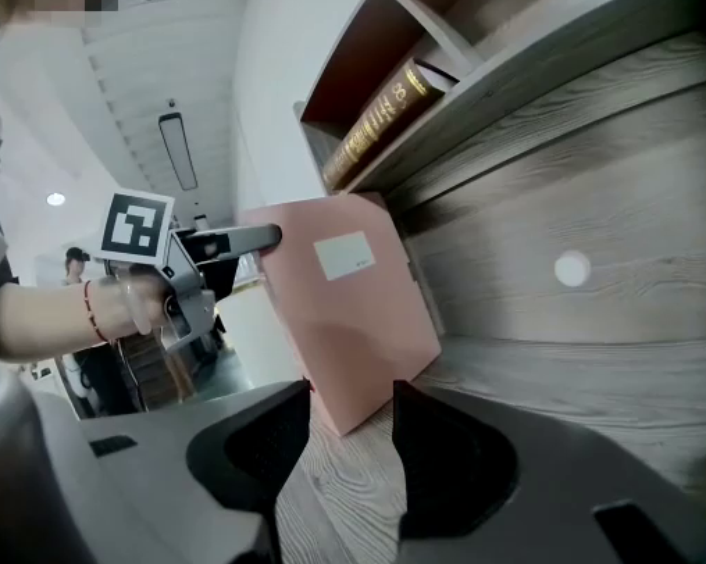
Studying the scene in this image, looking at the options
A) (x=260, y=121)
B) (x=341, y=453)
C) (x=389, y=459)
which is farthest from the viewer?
(x=260, y=121)

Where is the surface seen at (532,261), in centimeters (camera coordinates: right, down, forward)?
(25.7, -2.8, 24.7)

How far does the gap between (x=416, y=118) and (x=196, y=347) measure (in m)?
3.636

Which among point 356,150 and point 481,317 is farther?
point 481,317

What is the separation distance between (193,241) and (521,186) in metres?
0.394

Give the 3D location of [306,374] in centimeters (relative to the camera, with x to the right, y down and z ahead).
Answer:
(-5.7, 11.4, 24.3)

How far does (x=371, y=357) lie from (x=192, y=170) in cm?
261.7

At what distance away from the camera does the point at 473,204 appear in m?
0.293

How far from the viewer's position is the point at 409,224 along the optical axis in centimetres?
41.4

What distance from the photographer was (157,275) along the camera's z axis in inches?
6.15

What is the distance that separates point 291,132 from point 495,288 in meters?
0.868

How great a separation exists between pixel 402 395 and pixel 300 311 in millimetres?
178

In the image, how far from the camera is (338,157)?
0.907 ft

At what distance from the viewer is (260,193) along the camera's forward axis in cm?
138.9

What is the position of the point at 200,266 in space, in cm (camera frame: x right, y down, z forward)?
(-15.2, -1.6, 18.3)

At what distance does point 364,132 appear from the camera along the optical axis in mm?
220

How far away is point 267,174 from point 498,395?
54.44 inches

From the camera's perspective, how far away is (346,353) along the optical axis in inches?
10.42

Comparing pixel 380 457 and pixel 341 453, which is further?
pixel 341 453

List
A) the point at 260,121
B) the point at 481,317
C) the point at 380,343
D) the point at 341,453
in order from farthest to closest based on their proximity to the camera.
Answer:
1. the point at 260,121
2. the point at 481,317
3. the point at 380,343
4. the point at 341,453

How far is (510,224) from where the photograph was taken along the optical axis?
25.7cm

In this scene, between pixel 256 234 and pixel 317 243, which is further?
pixel 317 243

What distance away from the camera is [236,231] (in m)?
0.198
